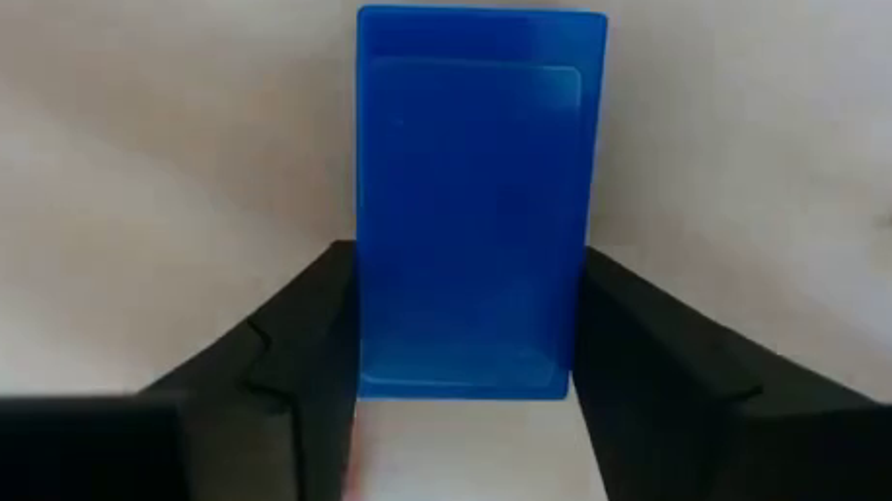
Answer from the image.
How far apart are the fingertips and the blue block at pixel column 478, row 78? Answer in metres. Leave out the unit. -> 0.037
